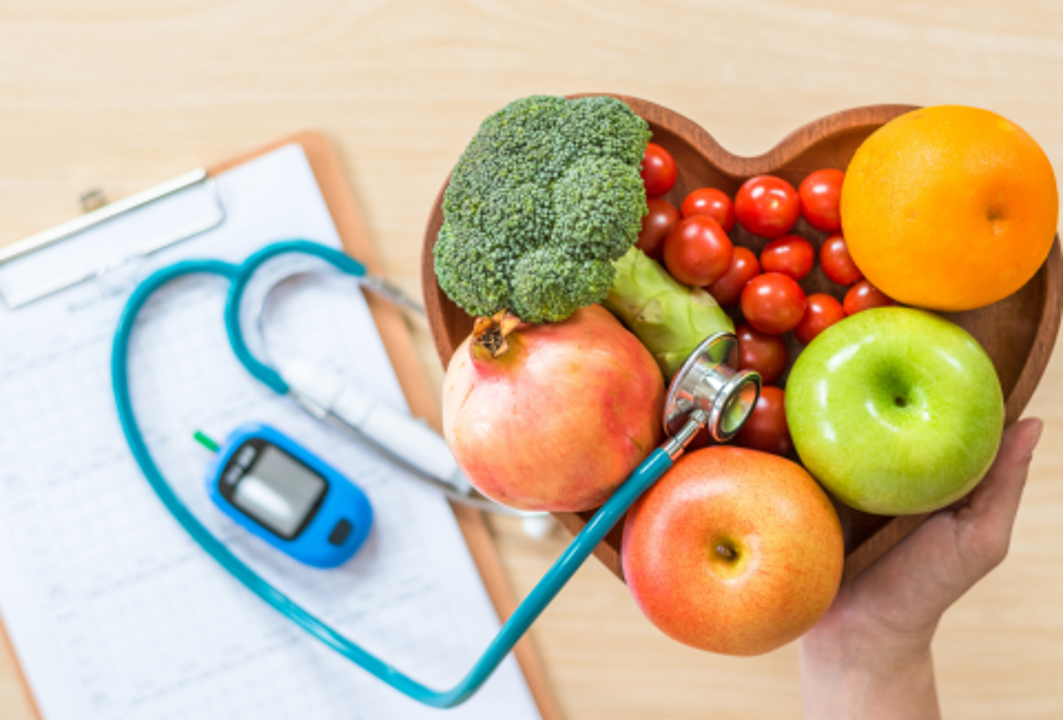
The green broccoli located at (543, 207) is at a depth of 36cm.
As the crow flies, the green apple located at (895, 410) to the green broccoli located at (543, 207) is 15cm.
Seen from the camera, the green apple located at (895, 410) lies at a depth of 36cm.
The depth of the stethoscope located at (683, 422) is 37cm.
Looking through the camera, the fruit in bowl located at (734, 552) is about 36cm away.
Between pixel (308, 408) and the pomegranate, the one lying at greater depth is pixel (308, 408).
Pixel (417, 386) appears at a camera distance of 49cm.
